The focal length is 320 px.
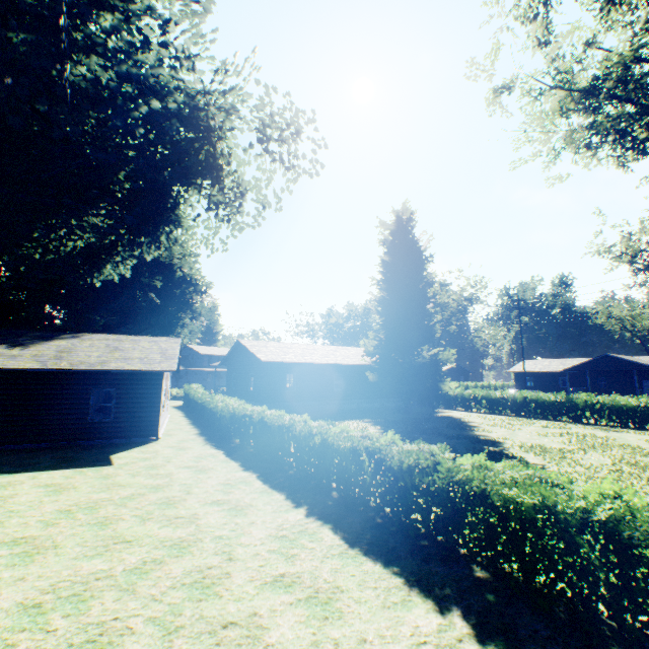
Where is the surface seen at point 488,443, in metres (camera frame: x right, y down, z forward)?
(8.47, 6.16, 16.78)

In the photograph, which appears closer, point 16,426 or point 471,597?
point 471,597

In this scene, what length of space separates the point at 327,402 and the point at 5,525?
23.7 metres

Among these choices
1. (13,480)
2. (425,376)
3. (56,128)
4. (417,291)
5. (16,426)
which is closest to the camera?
(56,128)

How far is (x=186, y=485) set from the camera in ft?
32.9

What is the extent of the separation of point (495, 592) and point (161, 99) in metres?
17.2

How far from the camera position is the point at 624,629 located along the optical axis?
157 inches

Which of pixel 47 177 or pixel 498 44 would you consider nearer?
pixel 47 177

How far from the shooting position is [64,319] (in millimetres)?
32844

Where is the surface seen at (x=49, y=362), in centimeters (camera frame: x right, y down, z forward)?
(-1265, 175, 1491)

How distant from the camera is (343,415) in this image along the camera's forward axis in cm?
2833

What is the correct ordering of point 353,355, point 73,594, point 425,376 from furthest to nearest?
1. point 353,355
2. point 425,376
3. point 73,594

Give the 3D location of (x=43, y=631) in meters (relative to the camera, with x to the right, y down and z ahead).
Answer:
(-3.73, 4.07, 4.30)

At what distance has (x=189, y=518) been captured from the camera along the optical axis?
7.70m

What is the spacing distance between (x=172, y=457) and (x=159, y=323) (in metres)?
32.1

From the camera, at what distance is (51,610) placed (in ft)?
15.3

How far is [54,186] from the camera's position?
11281 mm

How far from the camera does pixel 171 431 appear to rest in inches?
765

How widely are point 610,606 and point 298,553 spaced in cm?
472

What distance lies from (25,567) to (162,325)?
3875 centimetres

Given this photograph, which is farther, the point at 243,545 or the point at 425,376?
the point at 425,376

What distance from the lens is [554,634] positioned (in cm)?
434

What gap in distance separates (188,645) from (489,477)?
197 inches
